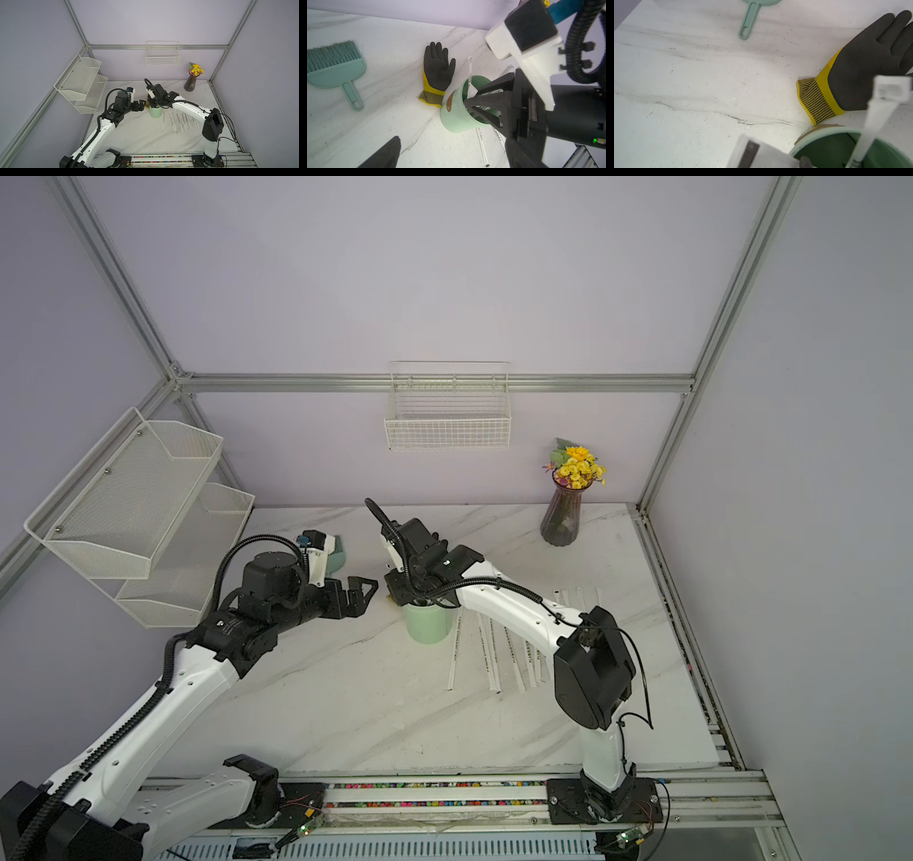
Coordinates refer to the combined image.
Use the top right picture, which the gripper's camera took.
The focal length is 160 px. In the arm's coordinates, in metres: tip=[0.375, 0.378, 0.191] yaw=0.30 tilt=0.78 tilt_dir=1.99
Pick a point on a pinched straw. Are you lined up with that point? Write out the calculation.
Pinched straw: pixel (760, 167)
Where the gripper would land if it went straight down: (788, 167)
Offset right in the image ≈ -0.006 m
Offset up in the image ≈ 0.007 m
Image right, in the arm's axes = (cos(yaw), sin(yaw)) = (cos(0.30), sin(0.30)) = (0.955, 0.296)
Image up, in the arm's axes = (-sin(yaw), cos(yaw)) = (-0.296, 0.955)
Move = offset right * image right + offset up * image up = -0.006 * (0.955, 0.296) + 0.007 * (-0.296, 0.955) = (-0.008, 0.005) m
New position = tip + move = (0.375, 0.378) + (-0.008, 0.005) = (0.367, 0.383) m
Length of the move = sqrt((-0.008)^2 + 0.005^2) = 0.009 m
Lined up (within 0.02 m)? 0.009 < 0.02, so yes
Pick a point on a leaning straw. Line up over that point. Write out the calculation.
Leaning straw: pixel (878, 108)
Where the gripper would land if it went straight down: (788, 167)
Offset right in the image ≈ 0.049 m
Offset up in the image ≈ 0.031 m
Image right, in the arm's axes = (cos(yaw), sin(yaw)) = (cos(0.30), sin(0.30)) = (0.955, 0.296)
Image up, in the arm's axes = (-sin(yaw), cos(yaw)) = (-0.296, 0.955)
Move = offset right * image right + offset up * image up = 0.049 * (0.955, 0.296) + 0.031 * (-0.296, 0.955) = (0.038, 0.044) m
New position = tip + move = (0.375, 0.378) + (0.038, 0.044) = (0.413, 0.422) m
Length of the move = sqrt(0.038^2 + 0.044^2) = 0.058 m
Lined up before the move (within 0.02 m)? 0.058 >= 0.02, so no
